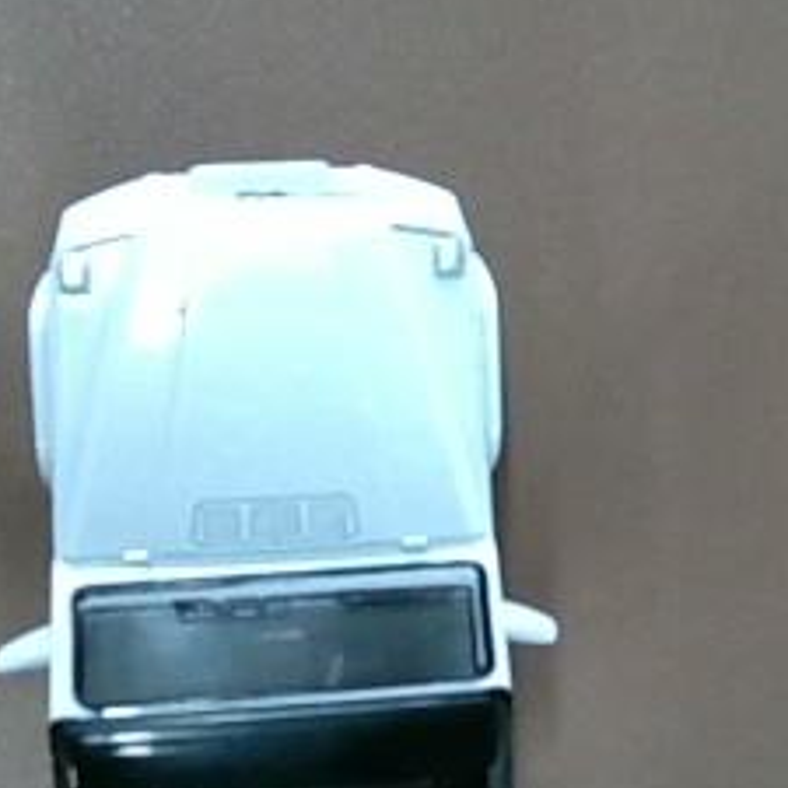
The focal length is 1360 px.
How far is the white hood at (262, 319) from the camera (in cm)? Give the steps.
Actual span ≈ 4.3 cm
Endpoints: (253, 162), (277, 561)
Apparent span = √((277 - 253)² + (561 - 162)²) = 400 px
Depth = focal length · actual span / apparent span = 1360 · 4.3 / 400 = 14.6 cm
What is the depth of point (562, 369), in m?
0.18
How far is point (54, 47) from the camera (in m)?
0.17
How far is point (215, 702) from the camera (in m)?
0.13
